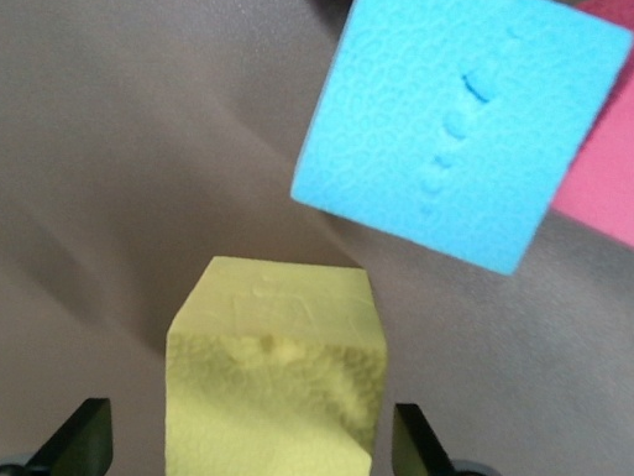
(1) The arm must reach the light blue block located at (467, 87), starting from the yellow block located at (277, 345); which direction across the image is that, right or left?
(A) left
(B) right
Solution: B
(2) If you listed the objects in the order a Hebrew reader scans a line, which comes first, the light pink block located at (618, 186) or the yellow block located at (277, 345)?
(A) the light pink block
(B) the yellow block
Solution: A
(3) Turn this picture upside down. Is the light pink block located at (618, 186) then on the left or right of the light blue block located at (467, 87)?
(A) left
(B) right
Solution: A
